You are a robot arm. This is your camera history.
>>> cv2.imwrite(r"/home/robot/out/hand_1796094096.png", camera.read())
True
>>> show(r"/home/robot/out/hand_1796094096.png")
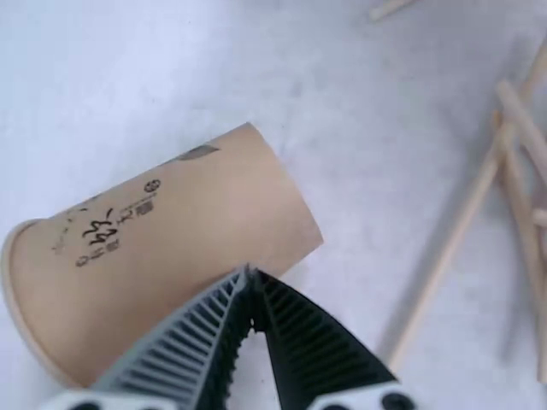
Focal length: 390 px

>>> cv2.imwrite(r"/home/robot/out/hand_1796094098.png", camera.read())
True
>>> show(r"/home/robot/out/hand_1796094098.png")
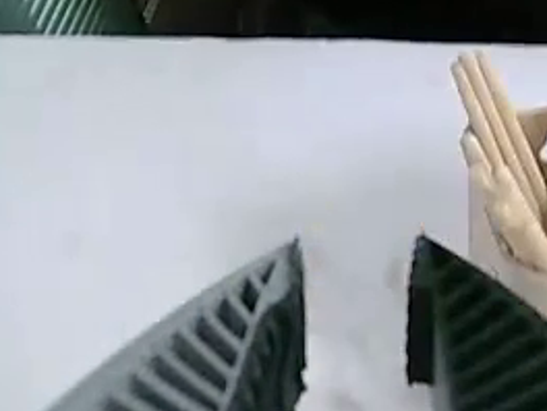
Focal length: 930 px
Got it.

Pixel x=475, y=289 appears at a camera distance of 12.4 centimetres.
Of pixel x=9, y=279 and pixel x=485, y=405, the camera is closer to pixel x=485, y=405.
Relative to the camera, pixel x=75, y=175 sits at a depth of 54.2 centimetres.
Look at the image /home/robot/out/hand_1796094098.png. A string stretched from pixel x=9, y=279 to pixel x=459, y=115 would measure 25.6 centimetres.
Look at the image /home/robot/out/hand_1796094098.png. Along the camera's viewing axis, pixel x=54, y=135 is 56.4 centimetres out.
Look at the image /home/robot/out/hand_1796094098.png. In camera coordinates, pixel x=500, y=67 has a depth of 53.7 centimetres.
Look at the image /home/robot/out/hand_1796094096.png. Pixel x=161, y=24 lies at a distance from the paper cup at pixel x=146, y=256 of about 14.9 centimetres.
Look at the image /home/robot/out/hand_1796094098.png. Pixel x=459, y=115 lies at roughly 52.3 centimetres from the camera.
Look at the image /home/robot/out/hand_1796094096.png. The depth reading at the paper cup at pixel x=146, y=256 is 11.4 centimetres.
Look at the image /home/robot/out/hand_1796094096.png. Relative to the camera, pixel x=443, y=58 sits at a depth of 16.4 centimetres.
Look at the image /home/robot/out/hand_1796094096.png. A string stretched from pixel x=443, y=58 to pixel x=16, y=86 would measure 23.3 centimetres.
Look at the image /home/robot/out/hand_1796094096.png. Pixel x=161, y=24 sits 20.9 centimetres from the camera.
